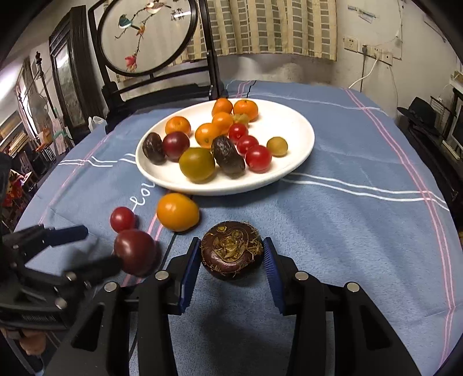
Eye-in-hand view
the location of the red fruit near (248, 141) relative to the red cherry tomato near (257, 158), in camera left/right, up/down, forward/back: 0.8 cm left, 2.6 cm up and 2.1 cm forward
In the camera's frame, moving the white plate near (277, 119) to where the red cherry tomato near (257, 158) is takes 5.0 cm left, 9.2 cm down and 9.2 cm back.
